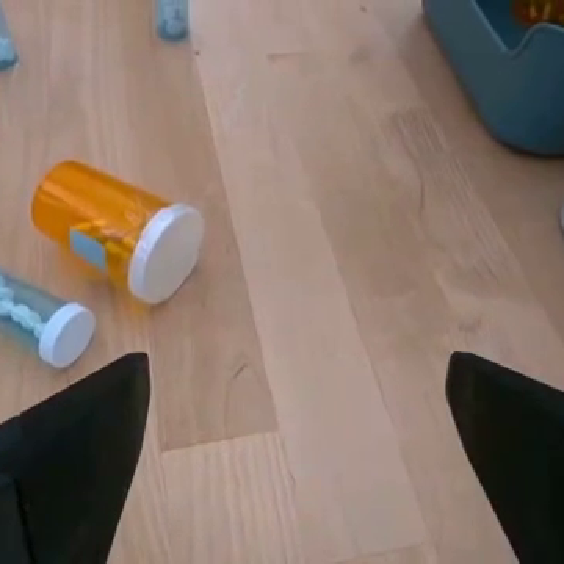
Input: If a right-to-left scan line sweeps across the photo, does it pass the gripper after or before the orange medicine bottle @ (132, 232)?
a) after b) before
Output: b
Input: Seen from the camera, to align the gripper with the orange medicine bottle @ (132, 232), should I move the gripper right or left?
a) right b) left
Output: b
